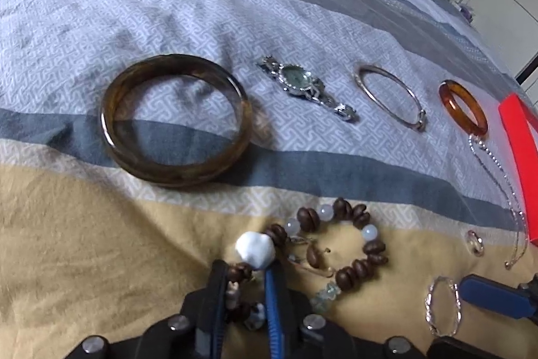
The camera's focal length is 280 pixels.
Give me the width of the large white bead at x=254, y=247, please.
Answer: 1.6 cm.
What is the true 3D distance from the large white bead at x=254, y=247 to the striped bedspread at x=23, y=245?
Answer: 9.3 cm.
